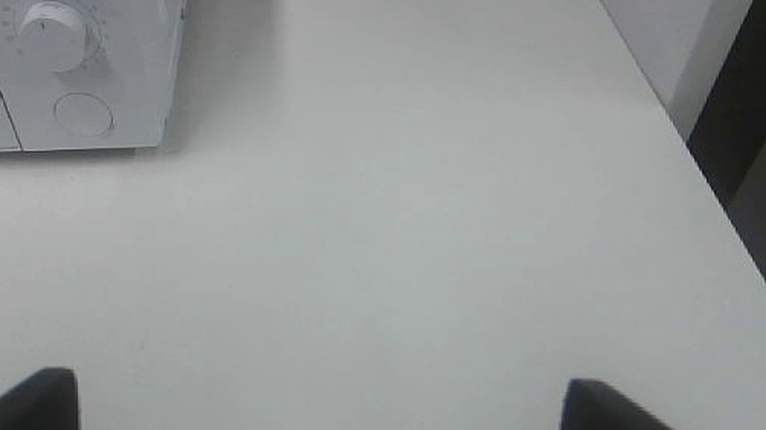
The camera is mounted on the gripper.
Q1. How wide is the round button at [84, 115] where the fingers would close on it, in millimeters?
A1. approximately 35mm

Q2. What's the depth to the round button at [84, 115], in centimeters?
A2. approximately 49.1cm

